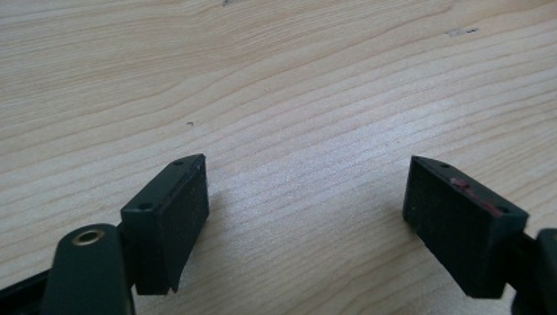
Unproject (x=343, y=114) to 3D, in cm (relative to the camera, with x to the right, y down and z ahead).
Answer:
(2.9, -1.9, 12.9)

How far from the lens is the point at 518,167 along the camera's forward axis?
117 mm

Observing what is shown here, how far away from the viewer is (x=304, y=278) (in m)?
0.10

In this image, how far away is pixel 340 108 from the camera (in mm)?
130

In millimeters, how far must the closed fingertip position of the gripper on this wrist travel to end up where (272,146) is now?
19

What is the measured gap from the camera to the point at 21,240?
0.10 meters

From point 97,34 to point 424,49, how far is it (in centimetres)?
17.5

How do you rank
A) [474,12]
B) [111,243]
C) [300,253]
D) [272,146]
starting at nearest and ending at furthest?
[111,243]
[300,253]
[272,146]
[474,12]

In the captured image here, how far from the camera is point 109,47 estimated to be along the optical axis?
14.8 centimetres

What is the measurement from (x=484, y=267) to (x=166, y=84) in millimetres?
137

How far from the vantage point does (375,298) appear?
9.4 cm

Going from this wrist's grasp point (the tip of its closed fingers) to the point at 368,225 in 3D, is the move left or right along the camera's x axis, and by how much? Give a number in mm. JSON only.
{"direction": "right", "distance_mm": 24}

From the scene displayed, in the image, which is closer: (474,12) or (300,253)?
(300,253)

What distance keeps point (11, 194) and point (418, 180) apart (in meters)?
0.15

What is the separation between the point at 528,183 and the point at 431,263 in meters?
0.06

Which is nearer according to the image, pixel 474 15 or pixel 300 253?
pixel 300 253

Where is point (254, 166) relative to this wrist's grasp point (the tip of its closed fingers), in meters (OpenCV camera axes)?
(-0.020, -0.004, 0.003)

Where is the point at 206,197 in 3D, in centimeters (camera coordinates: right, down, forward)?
(-2.6, 1.4, 10.2)

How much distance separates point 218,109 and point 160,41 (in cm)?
5.7

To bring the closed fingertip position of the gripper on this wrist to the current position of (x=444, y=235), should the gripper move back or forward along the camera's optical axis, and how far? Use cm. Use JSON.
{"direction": "back", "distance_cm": 3.8}

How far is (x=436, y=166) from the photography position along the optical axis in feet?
0.27

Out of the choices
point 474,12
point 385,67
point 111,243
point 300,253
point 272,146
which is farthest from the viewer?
point 474,12

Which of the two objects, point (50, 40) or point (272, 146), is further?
point (50, 40)

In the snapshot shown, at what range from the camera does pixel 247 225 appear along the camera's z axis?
10.5cm

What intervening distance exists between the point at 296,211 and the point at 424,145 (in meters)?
0.06

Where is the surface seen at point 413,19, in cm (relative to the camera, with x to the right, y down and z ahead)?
(7.6, -7.8, 16.0)

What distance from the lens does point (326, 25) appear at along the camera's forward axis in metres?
0.16
